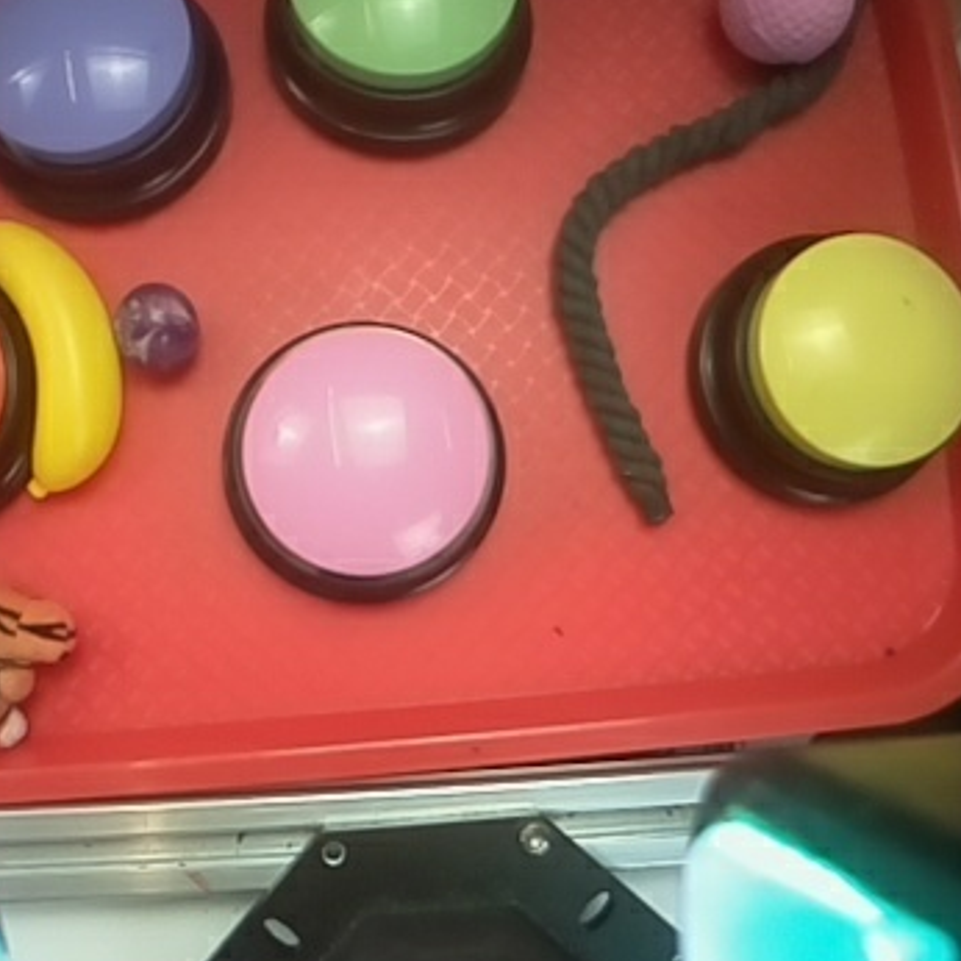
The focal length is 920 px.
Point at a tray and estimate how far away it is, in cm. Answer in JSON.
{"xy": [354, 684], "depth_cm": 28.6}
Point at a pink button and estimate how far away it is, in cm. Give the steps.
Position in the image: (365, 456)
Opposite edges: (365, 323), (365, 601)
Span in the image = 601 - 323 = 278 px
Real span ≈ 8.1 cm
Depth = focal length * real span / span in the image = 920 * 8.1 / 278 = 26.8 cm
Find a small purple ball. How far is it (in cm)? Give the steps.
Position in the image: (159, 326)
Opposite edges: (158, 284), (158, 379)
Span in the image = 379 - 284 = 95 px
Real span ≈ 2.8 cm
Depth = focal length * real span / span in the image = 920 * 2.8 / 95 = 27.1 cm
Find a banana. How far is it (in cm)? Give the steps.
Position in the image: (65, 351)
Opposite edges: (28, 226), (88, 477)
Span in the image = sqrt((88 - 28)^2 + (477 - 226)^2) = 258 px
Real span ≈ 7.9 cm
Depth = focal length * real span / span in the image = 920 * 7.9 / 258 = 28.2 cm
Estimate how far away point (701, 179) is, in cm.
29.0
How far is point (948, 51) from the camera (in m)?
0.281
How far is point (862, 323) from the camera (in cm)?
26.2
